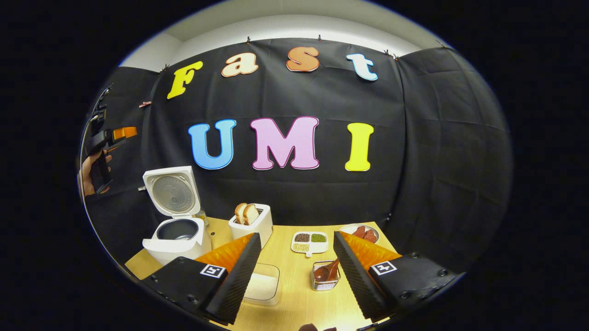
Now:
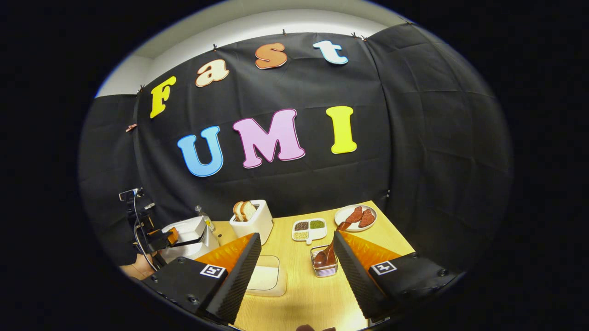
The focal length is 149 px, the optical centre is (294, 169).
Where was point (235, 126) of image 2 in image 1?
[253, 123]
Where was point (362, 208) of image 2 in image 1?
[365, 228]
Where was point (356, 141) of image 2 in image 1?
[370, 161]
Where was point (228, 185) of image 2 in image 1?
[233, 183]
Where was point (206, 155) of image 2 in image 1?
[216, 148]
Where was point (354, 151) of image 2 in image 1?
[366, 171]
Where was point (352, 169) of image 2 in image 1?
[361, 187]
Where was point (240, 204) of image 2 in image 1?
[243, 206]
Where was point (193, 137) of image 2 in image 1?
[206, 126]
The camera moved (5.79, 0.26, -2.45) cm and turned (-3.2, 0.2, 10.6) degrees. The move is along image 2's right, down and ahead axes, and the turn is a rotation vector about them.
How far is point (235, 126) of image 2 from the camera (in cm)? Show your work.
Match in image 1: (253, 123)
Lens distortion: too large to triangulate
Depth ≈ 75.6 cm
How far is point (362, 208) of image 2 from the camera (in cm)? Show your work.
Match in image 1: (365, 228)
Lens distortion: too large to triangulate
Depth ≈ 65.3 cm
